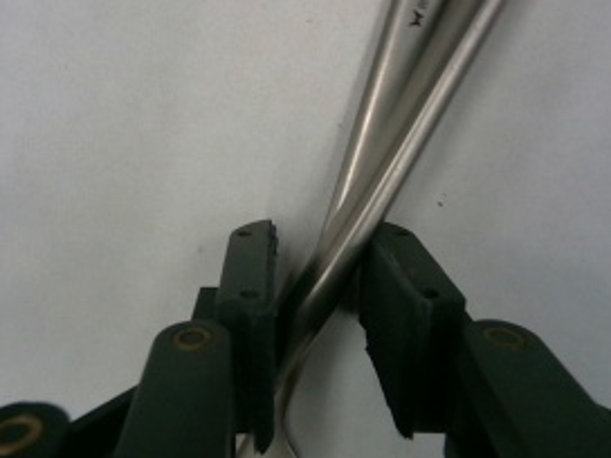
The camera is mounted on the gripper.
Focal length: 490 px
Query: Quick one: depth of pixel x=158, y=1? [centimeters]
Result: 10.9 cm
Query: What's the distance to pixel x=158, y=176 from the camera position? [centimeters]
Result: 11.0 cm
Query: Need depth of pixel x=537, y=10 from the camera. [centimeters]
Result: 10.9 cm
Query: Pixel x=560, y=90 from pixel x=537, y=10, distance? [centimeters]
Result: 1.8 cm
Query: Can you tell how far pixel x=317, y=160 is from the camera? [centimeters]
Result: 11.0 cm
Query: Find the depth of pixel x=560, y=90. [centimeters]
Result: 10.9 cm
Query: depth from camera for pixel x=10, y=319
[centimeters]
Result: 11.2 cm
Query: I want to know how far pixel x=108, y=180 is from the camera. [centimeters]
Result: 11.0 cm
